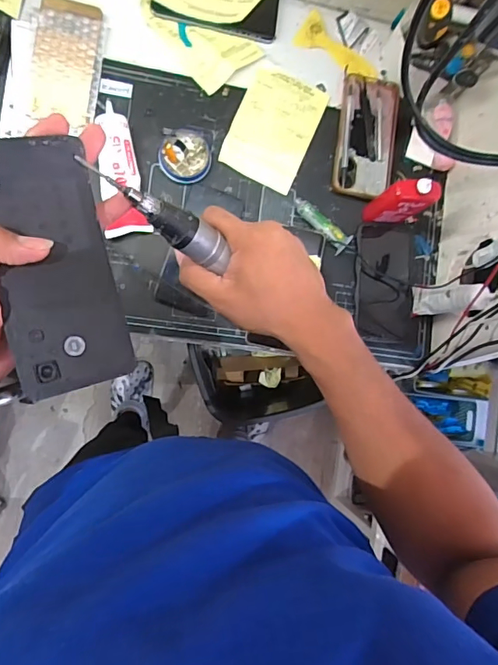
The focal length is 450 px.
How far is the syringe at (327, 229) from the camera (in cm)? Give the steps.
Edges: (295, 197), (346, 247)
Actual size ~ 9.5 cm
Apparent size = sqrt((346 - 295)**2 + (247 - 197)**2) = 71 px
Distance = focal length * actual size / apparent size = 450 * 9.5 / 71 = 60.2 cm
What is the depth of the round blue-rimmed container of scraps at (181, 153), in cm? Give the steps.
Edges: (184, 129), (184, 185)
Actual size ~ 7.1 cm
Apparent size = 185 - 129 = 56 px
Distance = focal length * actual size / apparent size = 450 * 7.1 / 56 = 57.1 cm
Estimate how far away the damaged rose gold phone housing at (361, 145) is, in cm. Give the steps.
Edges: (373, 80), (358, 198)
Actual size ~ 16.1 cm
Apparent size = sqrt((373 - 358)**2 + (198 - 80)**2) = 119 px
Distance = focal length * actual size / apparent size = 450 * 16.1 / 119 = 60.9 cm
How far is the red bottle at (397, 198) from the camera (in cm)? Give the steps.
Edges: (362, 220), (438, 182)
Actual size ~ 10.5 cm
Apparent size = sqrt((438 - 362)**2 + (220 - 182)**2) = 85 px
Distance = focal length * actual size / apparent size = 450 * 10.5 / 85 = 55.6 cm
